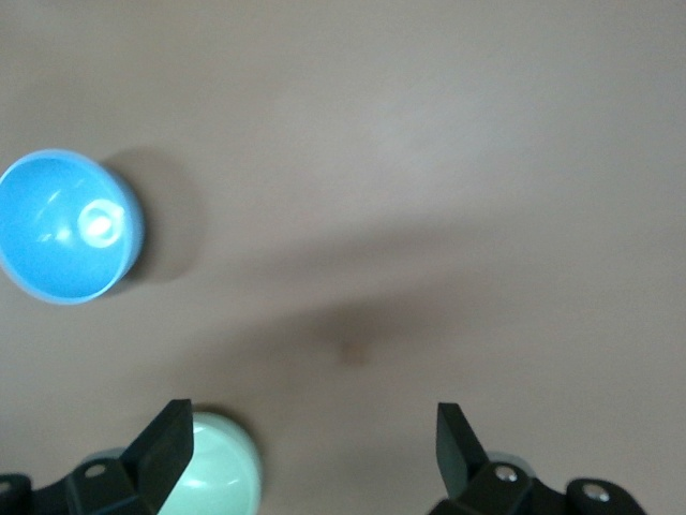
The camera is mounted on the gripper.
Prompt: Compare the depth of the spot at x=578, y=166 and the green bowl at x=214, y=477; which is closer to the camera? Reply in plain English.
Response: The closer one is the spot at x=578, y=166.

Prompt: The spot at x=312, y=94 — depth? Reply in plain English.
Response: It's 373 millimeters away.

Prompt: Judge whether the spot at x=72, y=373 lies more than 900 millimeters away from the camera.
Response: no

Prompt: Distance of the spot at x=523, y=190 from the lens? Reply in plain English.
Response: 367 millimeters.

Prompt: What distance separates the spot at x=69, y=212 from the camera? Reply in plain English.
Response: The depth is 391 millimeters.

